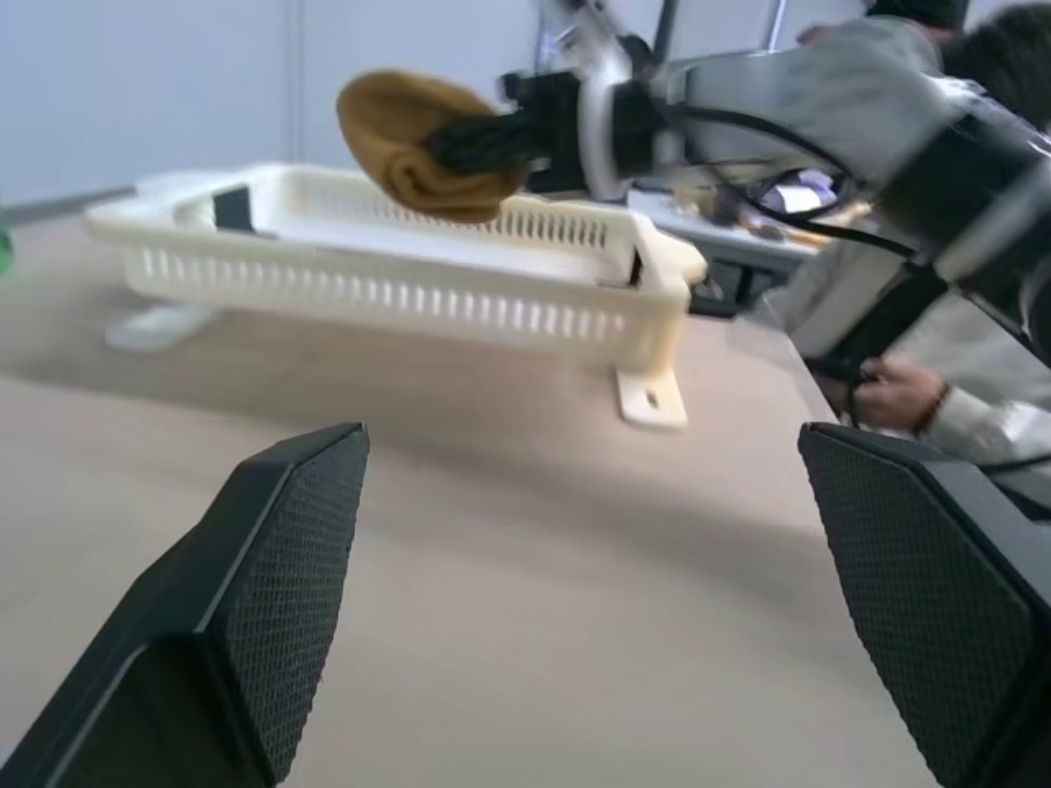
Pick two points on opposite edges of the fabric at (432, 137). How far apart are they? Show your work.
Real span ≈ 6.8 cm
Edges: (386, 193), (469, 93)
Span in pixels = √((469 - 386)² + (193 - 93)²) = 130 px
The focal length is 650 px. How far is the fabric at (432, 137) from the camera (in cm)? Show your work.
Distance = focal length × real span / span in pixels = 650 × 6.8 / 130 = 34.0 cm
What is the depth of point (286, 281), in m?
0.353
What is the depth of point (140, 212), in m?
0.402
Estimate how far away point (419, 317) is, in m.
0.358
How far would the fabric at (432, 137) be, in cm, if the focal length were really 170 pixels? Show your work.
Distance = focal length × real span / span in pixels = 170 × 6.8 / 130 = 8.9 cm
